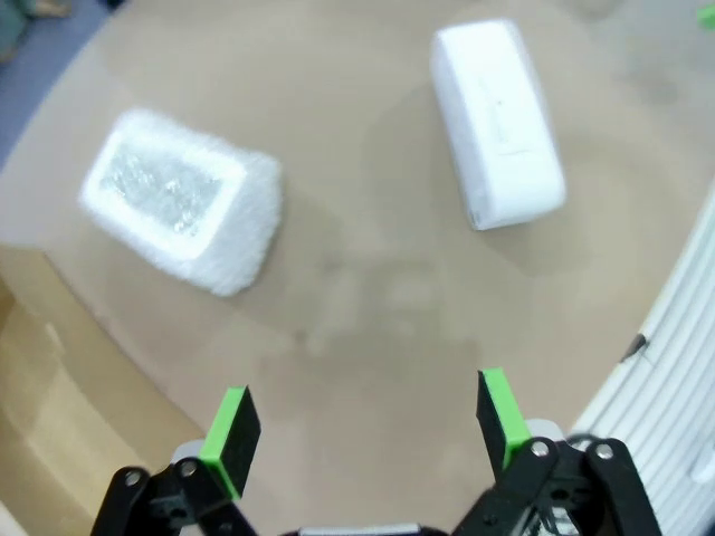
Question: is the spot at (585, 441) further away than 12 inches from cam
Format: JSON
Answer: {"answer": true}

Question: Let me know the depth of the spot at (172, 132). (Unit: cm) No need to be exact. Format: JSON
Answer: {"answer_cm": 25}

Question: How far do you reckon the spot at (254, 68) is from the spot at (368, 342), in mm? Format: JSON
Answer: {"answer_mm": 242}

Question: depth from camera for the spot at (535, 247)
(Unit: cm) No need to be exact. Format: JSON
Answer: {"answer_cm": 29}

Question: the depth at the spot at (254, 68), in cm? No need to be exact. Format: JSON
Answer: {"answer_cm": 30}

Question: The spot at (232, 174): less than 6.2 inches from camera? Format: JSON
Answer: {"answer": false}

